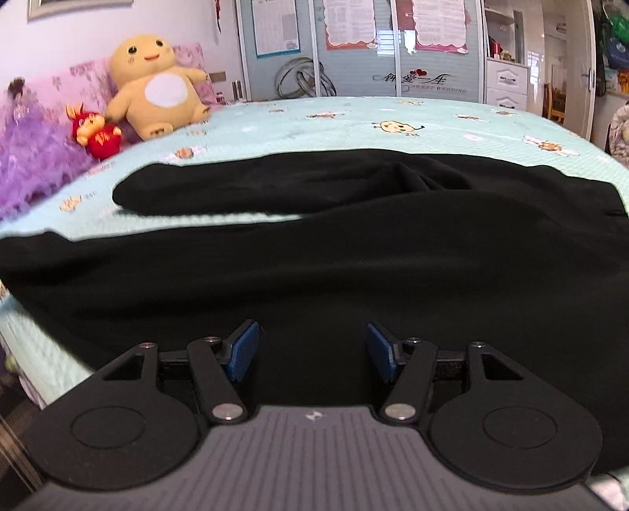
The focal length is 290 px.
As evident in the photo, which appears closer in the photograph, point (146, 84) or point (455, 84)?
point (146, 84)

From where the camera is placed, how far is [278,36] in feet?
6.160

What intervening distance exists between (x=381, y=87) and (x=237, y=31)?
1.335 metres

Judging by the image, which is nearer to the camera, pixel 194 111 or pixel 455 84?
pixel 194 111

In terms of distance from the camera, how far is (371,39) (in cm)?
174.8

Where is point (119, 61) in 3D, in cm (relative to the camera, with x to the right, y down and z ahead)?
(-86.8, -87.4, 84.8)

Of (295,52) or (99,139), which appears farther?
(295,52)

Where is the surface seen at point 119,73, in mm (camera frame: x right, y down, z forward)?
(-862, -815, 872)

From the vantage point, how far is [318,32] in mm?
1802

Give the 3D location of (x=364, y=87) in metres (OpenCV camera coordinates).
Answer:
(0.389, -1.362, 2.023)

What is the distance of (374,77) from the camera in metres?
1.944

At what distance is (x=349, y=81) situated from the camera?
2.024 metres

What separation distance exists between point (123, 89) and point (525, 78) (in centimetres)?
264.5

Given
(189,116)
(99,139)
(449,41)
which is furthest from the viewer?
(449,41)

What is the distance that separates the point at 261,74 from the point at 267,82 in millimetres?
97

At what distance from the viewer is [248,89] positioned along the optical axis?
2.229 m

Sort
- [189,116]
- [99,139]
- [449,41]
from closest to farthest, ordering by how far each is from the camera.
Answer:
[99,139]
[189,116]
[449,41]

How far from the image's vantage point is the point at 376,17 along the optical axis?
1.612 metres

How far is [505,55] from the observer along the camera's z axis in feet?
5.206

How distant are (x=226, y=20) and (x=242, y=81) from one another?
60.6cm

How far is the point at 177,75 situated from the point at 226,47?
116.2 centimetres

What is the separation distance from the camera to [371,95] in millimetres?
2046

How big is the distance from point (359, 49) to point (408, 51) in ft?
1.232
